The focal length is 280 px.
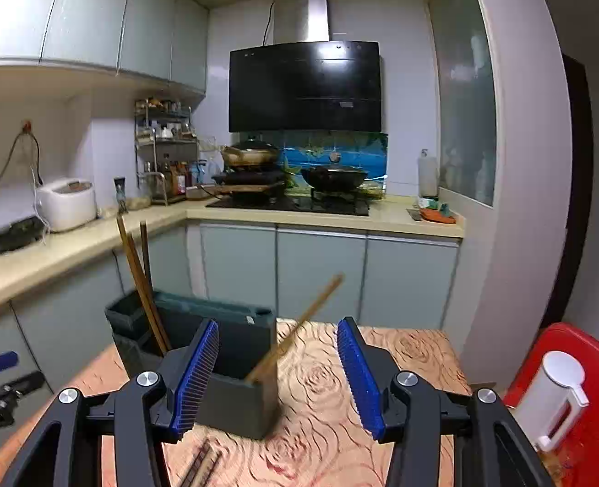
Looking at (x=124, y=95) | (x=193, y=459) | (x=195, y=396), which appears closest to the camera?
(x=195, y=396)

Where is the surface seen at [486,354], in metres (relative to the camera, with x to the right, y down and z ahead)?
(0.687, 0.386, 0.798)

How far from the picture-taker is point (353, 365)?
95mm

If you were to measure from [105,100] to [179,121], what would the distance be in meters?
0.532

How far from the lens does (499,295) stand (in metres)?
0.739

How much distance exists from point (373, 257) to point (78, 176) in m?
1.443

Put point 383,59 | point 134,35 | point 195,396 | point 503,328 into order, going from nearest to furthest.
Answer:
point 195,396
point 503,328
point 134,35
point 383,59

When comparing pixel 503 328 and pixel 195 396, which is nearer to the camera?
pixel 195 396

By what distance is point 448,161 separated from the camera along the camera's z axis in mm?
1248

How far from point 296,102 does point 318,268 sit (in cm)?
89.8

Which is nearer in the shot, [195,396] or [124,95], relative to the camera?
[195,396]

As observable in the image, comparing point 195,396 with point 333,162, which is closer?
point 195,396

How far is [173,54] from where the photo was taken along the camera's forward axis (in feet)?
3.953

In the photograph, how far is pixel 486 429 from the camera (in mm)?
51

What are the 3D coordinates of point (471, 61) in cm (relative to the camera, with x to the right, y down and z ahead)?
(67.2, -70.0, 76.0)

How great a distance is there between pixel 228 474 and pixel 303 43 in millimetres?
1719

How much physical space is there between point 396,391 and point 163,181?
1481mm

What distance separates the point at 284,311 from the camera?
1.260 meters

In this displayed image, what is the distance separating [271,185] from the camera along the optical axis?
133.8 centimetres

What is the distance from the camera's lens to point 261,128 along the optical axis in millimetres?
1477

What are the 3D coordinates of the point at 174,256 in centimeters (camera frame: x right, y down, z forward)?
(-55.9, 5.4, 117.8)

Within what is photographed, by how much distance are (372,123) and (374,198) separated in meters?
0.428

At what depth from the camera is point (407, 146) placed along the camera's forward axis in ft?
4.724
